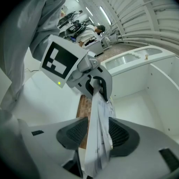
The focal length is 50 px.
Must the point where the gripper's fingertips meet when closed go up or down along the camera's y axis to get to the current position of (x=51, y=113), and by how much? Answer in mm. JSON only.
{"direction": "down", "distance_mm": 164}

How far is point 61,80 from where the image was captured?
0.102 meters

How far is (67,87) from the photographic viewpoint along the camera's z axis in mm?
734

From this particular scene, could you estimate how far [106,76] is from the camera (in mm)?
125

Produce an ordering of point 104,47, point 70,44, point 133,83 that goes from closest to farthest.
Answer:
point 70,44 → point 133,83 → point 104,47

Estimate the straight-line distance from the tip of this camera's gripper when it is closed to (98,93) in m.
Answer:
0.060

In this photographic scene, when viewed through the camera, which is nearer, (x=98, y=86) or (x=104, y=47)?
(x=98, y=86)

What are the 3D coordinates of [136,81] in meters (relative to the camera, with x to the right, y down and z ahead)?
(0.274, -0.051, 0.236)

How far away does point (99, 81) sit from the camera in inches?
6.69

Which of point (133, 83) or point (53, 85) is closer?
point (133, 83)

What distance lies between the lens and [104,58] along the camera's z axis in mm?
1407

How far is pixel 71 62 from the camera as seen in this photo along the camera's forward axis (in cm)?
8.2

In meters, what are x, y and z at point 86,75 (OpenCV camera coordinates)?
(-0.008, -0.034, 0.125)

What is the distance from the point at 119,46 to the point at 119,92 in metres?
2.372

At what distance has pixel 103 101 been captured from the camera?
0.502 ft

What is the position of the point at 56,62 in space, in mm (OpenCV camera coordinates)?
(-60, -46, 82)

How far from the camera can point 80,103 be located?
82.3 cm

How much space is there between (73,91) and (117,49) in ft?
6.440

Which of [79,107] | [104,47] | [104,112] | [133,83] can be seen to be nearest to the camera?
[104,112]

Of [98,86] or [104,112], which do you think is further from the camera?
[98,86]

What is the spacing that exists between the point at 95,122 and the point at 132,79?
295mm

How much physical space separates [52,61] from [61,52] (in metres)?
0.024

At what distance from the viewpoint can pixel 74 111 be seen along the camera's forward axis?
2.098ft

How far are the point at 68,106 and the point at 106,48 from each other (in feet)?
9.910

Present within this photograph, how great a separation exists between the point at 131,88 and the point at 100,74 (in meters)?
0.297

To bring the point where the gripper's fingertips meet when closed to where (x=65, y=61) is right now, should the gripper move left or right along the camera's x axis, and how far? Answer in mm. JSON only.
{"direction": "left", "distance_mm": 52}

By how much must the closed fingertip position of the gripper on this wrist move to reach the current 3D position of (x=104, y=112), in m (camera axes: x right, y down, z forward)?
(0.029, 0.009, 0.025)
